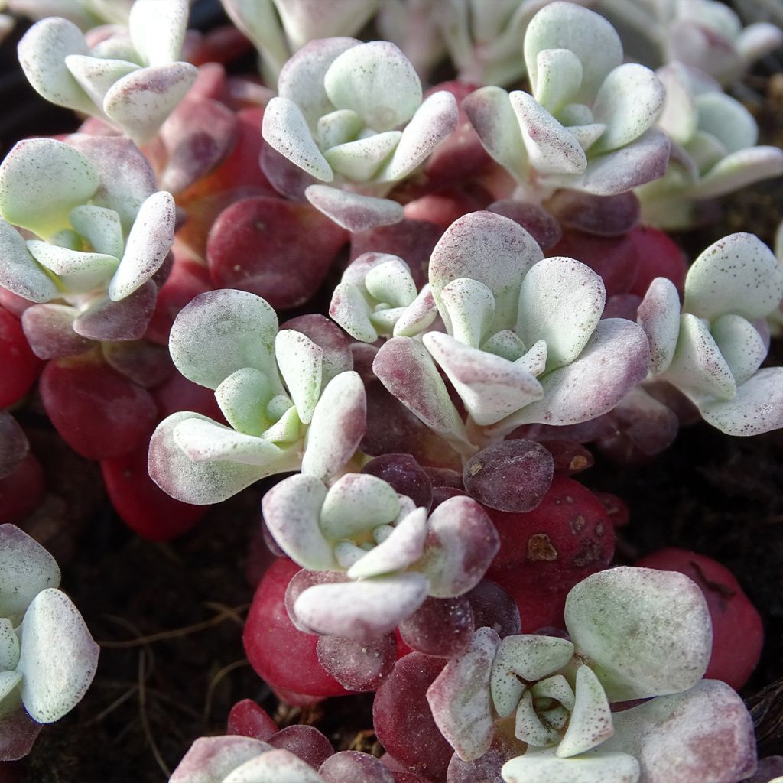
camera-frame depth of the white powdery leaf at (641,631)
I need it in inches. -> 4.1 inches
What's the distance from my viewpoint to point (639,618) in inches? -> 4.2 inches
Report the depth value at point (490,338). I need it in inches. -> 4.4 inches
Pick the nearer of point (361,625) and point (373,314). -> point (361,625)
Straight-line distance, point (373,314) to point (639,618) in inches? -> 1.4 inches
